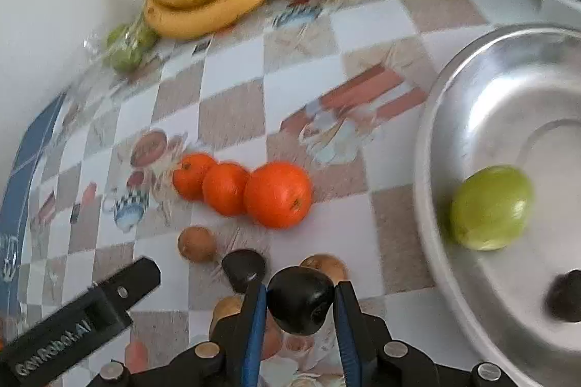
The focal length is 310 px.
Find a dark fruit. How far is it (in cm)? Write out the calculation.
Position in the image: (298, 294)
Opposite edges: (268, 285), (326, 312)
Size in pixels = √((326 - 268)² + (312 - 285)²) = 64 px
Actual size ≈ 2.5 cm
Distance = focal length · actual size / size in pixels = 310 · 2.5 / 64 = 12.1 cm
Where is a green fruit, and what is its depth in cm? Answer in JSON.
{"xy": [492, 203], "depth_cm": 12.3}
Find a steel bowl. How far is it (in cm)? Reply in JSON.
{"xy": [552, 102], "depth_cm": 15.0}
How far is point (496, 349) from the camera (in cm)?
10.3
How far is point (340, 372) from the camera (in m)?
0.154
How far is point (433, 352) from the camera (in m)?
0.140
